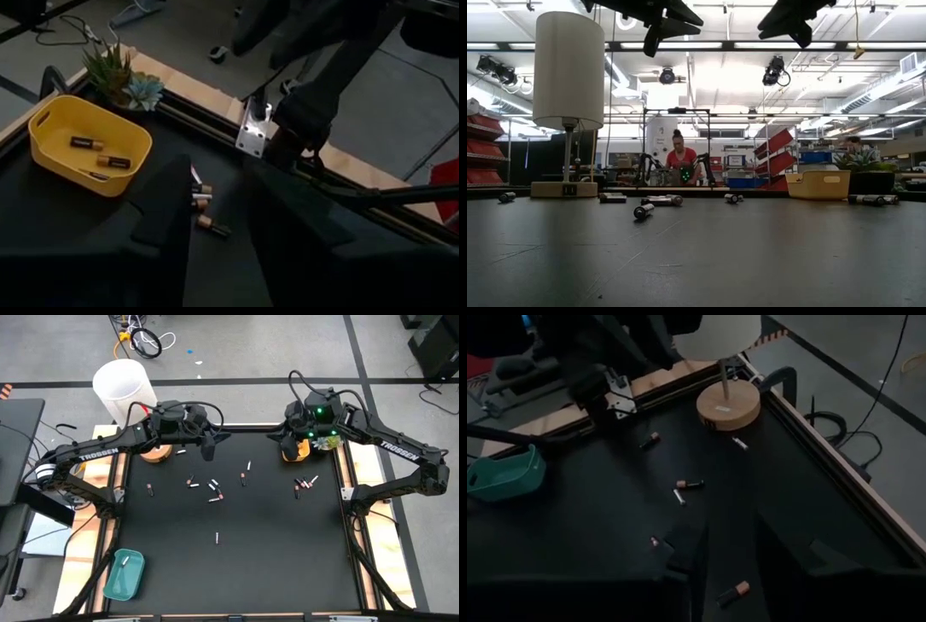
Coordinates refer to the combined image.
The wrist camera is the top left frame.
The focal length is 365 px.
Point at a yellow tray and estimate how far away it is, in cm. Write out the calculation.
Position in the image: (45, 127)
Edge pixels: (31, 117), (139, 169)
Size in the image = sqrt((139 - 31)^2 + (169 - 117)^2) = 120 px
Actual size ≈ 16.0 cm
Depth = focal length * actual size / size in the image = 365 * 16.0 / 120 = 48.7 cm
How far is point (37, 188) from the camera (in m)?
0.466
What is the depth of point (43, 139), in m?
0.508
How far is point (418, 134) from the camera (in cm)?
265.7
